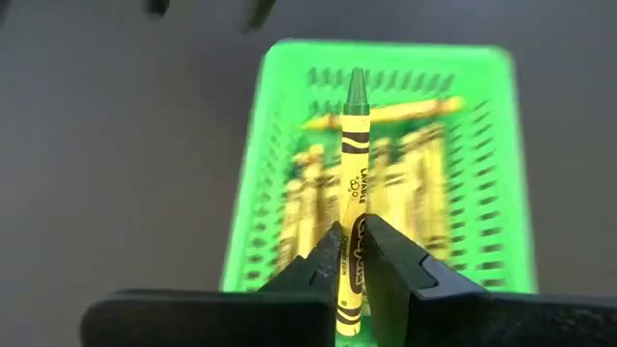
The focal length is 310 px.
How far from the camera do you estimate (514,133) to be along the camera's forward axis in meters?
0.133

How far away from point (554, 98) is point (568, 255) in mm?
99

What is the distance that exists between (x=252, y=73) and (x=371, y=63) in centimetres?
9.7

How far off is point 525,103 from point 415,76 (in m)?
0.090

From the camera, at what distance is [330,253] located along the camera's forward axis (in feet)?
0.247

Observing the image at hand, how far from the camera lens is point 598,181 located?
178mm

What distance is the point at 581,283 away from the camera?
162mm

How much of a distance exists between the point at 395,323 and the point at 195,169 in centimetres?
17.0

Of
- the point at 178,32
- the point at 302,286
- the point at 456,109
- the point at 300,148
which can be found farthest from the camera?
the point at 178,32

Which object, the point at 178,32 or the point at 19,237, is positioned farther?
the point at 178,32

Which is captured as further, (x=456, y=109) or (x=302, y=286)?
(x=456, y=109)

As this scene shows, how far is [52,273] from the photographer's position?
18.5cm

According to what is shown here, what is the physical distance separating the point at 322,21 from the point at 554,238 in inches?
8.06

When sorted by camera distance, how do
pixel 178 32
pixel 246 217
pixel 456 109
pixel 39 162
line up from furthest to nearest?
1. pixel 178 32
2. pixel 39 162
3. pixel 456 109
4. pixel 246 217

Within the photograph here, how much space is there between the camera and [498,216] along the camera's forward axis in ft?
0.434

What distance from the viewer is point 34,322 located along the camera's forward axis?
6.95 inches

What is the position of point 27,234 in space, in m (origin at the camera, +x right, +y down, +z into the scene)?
(-0.178, 0.037, 0.194)

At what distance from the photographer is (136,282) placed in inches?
7.07

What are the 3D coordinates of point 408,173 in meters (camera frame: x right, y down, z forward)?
(0.053, -0.002, 0.170)

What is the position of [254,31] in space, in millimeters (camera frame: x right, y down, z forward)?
(-42, -109, 233)

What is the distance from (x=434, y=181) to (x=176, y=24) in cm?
22.2

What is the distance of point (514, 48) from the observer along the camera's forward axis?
0.211 metres
